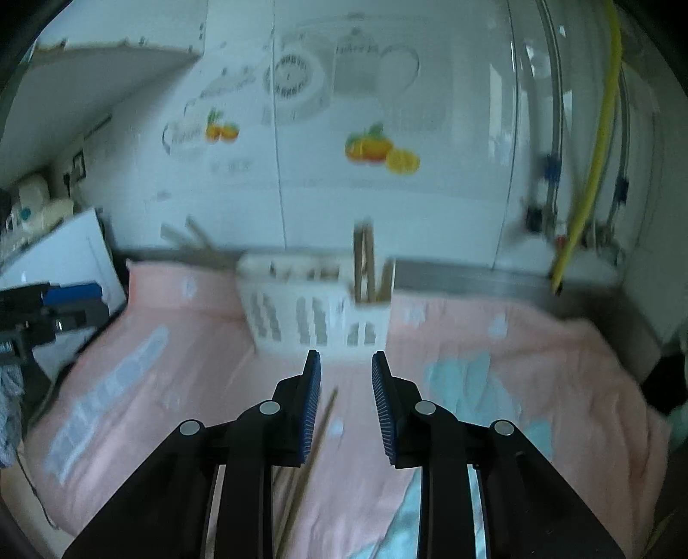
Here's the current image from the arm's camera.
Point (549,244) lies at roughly 32 cm from the camera.
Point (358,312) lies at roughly 31 cm from the camera.
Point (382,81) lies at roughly 26 cm from the camera.
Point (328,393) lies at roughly 33 cm from the camera.
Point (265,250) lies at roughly 43 cm from the camera.
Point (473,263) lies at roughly 37 cm from the camera.
